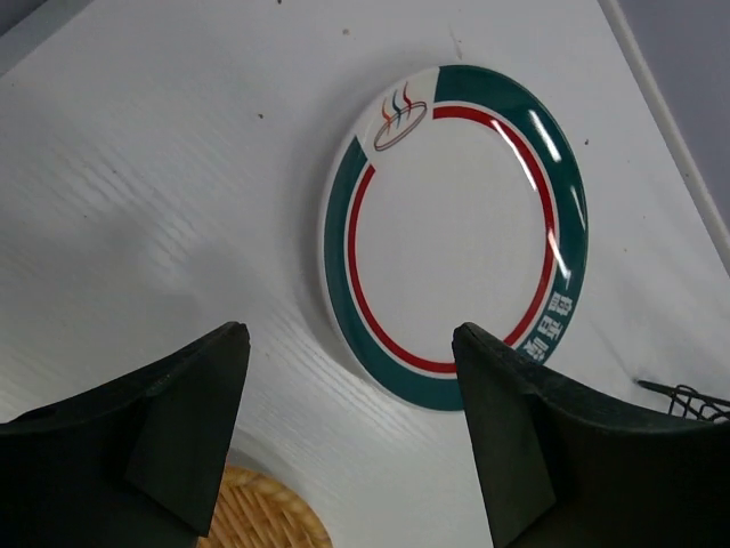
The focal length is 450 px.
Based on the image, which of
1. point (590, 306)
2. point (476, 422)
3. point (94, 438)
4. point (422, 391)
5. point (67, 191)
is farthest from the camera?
point (590, 306)

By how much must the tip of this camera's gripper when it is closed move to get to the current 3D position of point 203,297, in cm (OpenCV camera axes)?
(-7.4, -0.8, 6.5)

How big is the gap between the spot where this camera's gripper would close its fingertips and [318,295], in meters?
0.097

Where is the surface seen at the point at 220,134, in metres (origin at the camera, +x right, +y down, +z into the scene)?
(-0.071, -0.071, 0.215)

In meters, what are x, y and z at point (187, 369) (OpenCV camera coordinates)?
(-0.041, 0.020, 0.101)

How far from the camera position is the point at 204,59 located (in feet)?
0.686

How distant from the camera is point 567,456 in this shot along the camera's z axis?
0.225 feet

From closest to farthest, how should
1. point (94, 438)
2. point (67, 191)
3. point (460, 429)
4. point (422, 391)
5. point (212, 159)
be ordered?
point (94, 438), point (67, 191), point (212, 159), point (422, 391), point (460, 429)

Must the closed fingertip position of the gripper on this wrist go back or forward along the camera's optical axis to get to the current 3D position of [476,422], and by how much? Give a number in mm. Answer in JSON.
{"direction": "back", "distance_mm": 24}

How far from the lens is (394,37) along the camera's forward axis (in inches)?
10.16

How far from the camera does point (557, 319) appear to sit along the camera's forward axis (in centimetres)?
32.6

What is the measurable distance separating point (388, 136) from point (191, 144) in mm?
109

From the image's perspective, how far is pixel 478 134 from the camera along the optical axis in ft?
0.958

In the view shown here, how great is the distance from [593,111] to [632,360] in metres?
0.215

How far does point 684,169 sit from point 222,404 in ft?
1.531

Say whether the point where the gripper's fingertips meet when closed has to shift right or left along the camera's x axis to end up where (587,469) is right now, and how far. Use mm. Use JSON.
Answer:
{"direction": "right", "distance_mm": 37}

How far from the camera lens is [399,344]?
0.267 m

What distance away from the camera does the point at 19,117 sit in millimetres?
177

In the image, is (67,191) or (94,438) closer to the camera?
(94,438)

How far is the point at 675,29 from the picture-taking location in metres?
0.340

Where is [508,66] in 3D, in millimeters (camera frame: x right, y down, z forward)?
(96, -146, 303)

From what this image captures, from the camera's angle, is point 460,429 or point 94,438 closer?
point 94,438

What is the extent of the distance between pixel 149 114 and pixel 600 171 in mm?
326

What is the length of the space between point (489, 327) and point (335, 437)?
128mm

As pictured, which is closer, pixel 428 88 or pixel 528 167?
pixel 428 88

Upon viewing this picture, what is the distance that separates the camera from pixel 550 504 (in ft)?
0.245

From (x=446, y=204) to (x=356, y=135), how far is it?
7.5 centimetres
